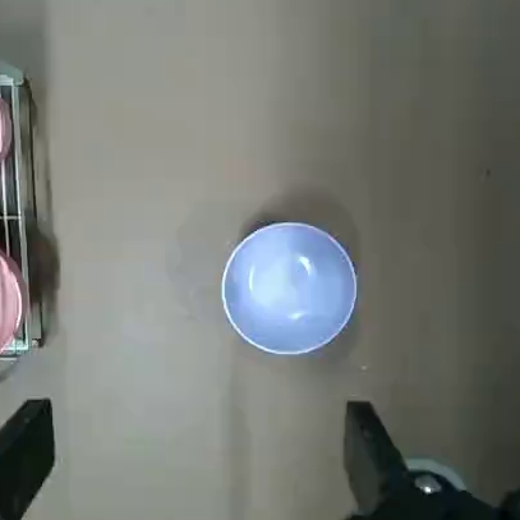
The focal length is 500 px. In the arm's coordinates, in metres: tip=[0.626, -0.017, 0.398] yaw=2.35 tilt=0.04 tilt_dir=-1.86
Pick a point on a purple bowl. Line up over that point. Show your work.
Purple bowl: at (288, 289)
Where the gripper would land: (232, 265)
Gap right in the picture: about 0.059 m
Gap up in the picture: about -0.030 m
Picture right, in the arm's axes = (cos(yaw), sin(yaw)) = (cos(2.35), sin(2.35)) = (-0.703, 0.711)
Picture up, in the arm's axes = (-sin(yaw), cos(yaw)) = (-0.711, -0.703)
Move = gap right * picture right + gap up * picture up = 0.059 * (-0.703, 0.711) + (-0.030) * (-0.711, -0.703) = (-0.020, 0.063) m
New position = tip + move = (0.626, -0.017) + (-0.020, 0.063) = (0.606, 0.046) m
Distance to move = sqrt((-0.020)^2 + 0.063^2) = 0.066 m
Lined up to begin with (within 0.02 m)? 0.066 >= 0.02, so no
